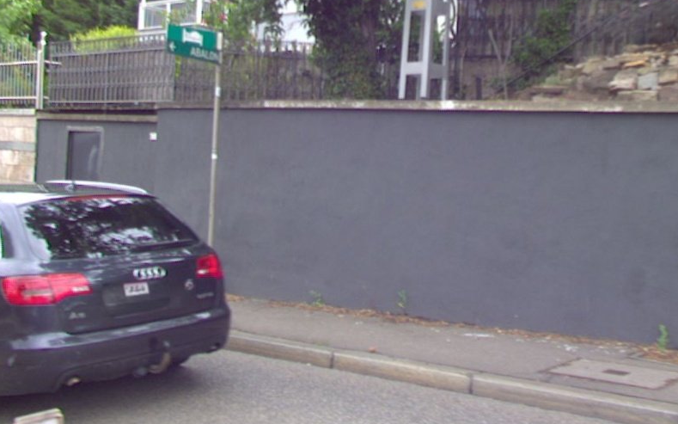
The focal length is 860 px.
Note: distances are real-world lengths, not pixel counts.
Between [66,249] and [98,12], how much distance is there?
3187cm

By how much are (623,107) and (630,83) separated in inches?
36.0

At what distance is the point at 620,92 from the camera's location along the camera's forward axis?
24.4ft

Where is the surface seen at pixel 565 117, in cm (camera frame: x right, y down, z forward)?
(185, -75, 690)

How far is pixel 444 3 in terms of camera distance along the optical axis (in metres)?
8.64

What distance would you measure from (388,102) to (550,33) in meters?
3.85

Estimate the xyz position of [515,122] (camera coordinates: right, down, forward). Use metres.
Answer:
(1.50, -0.74, 7.19)

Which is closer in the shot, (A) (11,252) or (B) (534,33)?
(A) (11,252)

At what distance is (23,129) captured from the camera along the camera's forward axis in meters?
14.8

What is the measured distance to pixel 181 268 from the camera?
5053 millimetres

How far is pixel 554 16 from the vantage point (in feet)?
35.5

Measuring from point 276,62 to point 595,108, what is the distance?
6.68m

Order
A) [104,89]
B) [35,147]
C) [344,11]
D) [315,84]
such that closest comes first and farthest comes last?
[344,11]
[315,84]
[104,89]
[35,147]

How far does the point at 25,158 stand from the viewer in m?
14.8

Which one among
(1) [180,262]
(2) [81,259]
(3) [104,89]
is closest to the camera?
(2) [81,259]

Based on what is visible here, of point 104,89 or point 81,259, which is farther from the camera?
point 104,89

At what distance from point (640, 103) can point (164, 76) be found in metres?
7.83

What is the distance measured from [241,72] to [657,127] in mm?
7398

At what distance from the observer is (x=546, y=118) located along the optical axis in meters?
7.03

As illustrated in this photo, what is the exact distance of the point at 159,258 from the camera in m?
4.96

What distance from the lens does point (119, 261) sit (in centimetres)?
546

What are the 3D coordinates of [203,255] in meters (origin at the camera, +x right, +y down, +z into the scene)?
(-0.82, 0.26, 5.26)
